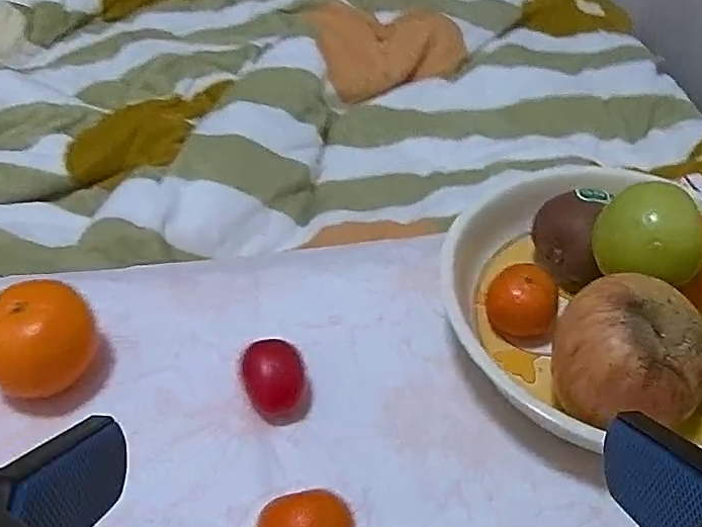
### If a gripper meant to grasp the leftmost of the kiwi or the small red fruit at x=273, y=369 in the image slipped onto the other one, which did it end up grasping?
the kiwi

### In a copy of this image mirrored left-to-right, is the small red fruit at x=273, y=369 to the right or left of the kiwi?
right

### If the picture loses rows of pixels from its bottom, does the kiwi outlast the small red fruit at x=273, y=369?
yes

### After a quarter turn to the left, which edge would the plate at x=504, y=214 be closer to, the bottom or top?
top

